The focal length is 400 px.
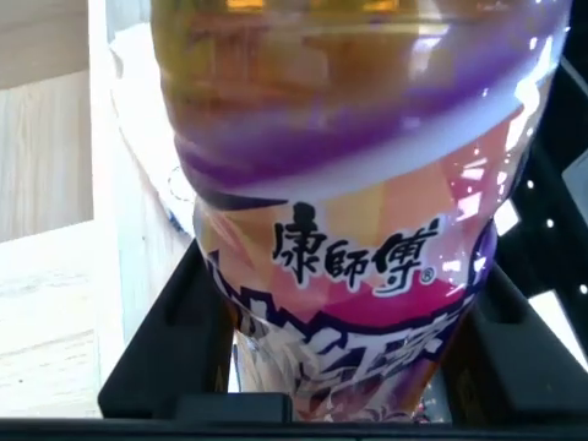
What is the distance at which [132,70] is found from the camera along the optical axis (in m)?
0.39

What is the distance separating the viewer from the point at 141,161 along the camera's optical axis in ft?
1.34

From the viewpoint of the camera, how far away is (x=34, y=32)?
945mm

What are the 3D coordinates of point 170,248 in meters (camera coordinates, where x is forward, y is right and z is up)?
(0.479, -0.147, -0.033)

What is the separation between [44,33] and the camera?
951 mm

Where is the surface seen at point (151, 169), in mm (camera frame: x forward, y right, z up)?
(417, -148, 53)

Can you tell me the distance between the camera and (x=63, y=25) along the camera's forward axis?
3.107 feet

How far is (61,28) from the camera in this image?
950 mm

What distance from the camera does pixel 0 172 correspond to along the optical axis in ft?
3.00

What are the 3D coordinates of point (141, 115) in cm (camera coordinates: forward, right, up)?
(39.5, -15.0, 10.3)

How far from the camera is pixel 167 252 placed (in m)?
0.46

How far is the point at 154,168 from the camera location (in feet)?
1.37
